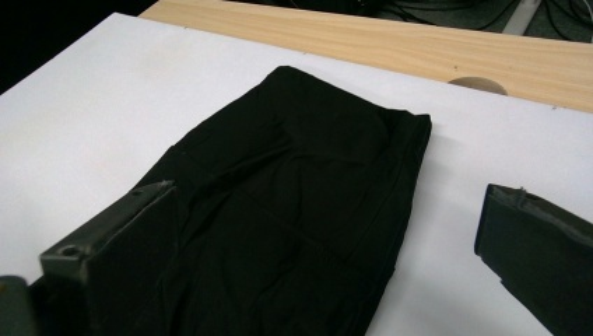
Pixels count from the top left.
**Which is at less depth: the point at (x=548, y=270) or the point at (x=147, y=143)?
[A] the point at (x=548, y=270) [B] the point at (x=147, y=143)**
[A] the point at (x=548, y=270)

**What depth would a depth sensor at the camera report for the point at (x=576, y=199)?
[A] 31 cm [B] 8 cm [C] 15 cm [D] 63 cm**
[C] 15 cm

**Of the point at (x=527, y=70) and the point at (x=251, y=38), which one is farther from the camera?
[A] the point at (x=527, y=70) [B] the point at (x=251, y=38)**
[B] the point at (x=251, y=38)

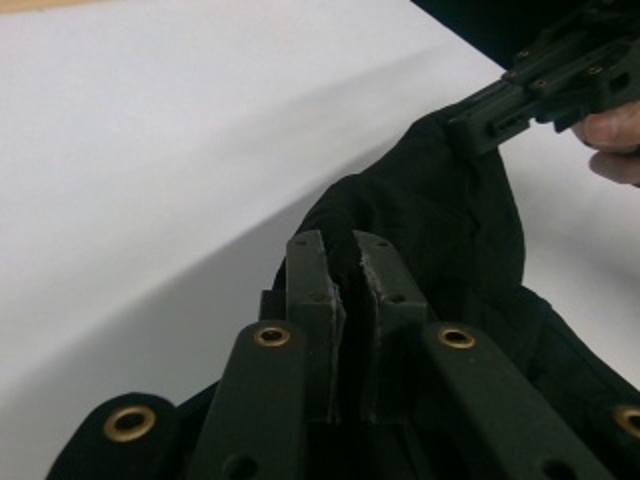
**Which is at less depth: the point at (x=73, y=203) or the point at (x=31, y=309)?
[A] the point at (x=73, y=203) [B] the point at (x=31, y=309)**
[B] the point at (x=31, y=309)

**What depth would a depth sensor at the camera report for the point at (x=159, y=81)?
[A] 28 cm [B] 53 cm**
[A] 28 cm

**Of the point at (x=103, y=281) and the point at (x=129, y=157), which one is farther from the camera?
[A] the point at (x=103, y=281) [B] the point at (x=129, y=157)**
[B] the point at (x=129, y=157)

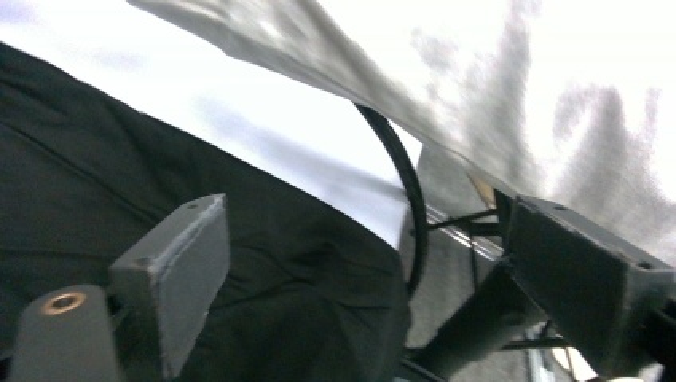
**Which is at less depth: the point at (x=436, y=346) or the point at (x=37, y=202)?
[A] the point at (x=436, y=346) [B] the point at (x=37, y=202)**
[B] the point at (x=37, y=202)

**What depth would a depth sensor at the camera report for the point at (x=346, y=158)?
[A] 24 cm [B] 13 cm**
[A] 24 cm

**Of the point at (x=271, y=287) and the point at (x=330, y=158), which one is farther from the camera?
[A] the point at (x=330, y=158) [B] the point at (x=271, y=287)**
[A] the point at (x=330, y=158)

